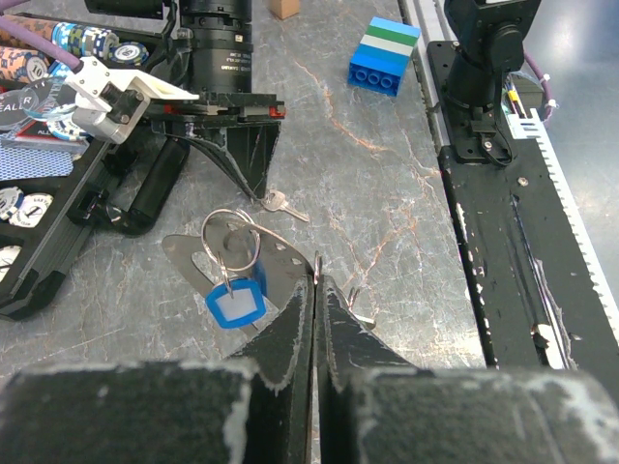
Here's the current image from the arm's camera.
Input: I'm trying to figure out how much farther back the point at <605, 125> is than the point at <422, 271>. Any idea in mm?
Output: 92
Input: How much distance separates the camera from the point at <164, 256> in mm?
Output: 401
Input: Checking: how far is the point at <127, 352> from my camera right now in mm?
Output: 357
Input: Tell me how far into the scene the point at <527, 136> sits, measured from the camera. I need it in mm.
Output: 477
